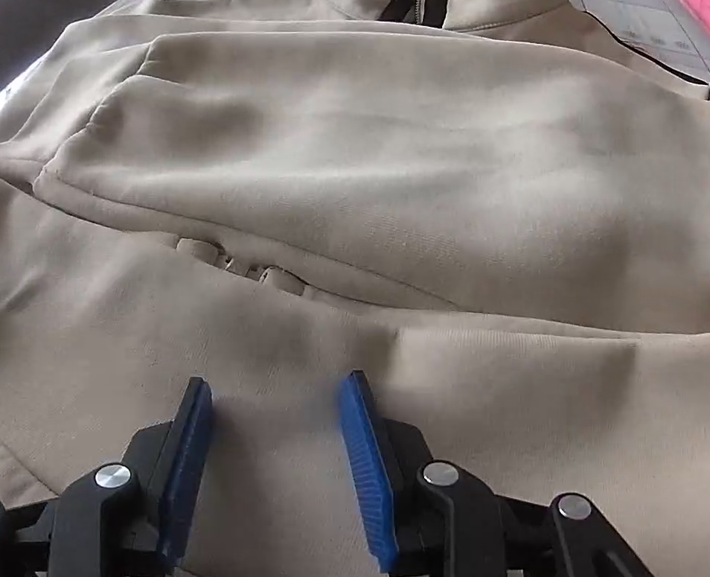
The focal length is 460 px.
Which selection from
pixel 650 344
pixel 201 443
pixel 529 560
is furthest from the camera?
pixel 650 344

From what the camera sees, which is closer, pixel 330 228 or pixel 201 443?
pixel 201 443

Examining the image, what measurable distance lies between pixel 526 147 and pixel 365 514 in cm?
14.9

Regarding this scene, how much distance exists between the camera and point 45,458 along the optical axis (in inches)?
4.15

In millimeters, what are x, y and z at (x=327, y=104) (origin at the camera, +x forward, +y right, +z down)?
(199, -10, -84)

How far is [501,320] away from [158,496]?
4.01 inches

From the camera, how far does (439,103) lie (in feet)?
0.640

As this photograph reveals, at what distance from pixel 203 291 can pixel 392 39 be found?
165 millimetres

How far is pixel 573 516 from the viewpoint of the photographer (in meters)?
0.070

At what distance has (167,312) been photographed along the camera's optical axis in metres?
0.131

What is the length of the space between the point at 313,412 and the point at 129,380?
56 mm

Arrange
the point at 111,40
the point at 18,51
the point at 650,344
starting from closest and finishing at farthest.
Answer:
the point at 650,344, the point at 111,40, the point at 18,51

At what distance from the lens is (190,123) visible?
0.619 feet

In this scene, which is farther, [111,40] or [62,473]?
[111,40]

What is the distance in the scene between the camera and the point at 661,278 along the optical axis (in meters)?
0.130

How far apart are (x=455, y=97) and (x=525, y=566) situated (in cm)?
18.6

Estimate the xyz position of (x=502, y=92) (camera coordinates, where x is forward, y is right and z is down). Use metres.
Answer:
(0.193, 0.072, -0.089)

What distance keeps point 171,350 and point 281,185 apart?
2.54 inches

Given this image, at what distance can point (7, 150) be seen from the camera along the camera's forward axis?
6.93 inches

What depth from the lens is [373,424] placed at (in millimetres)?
99

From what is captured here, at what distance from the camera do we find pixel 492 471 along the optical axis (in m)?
0.110

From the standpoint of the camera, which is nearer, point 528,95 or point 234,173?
point 234,173

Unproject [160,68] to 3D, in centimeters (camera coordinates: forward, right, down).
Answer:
(20.9, -10.0, -11.9)
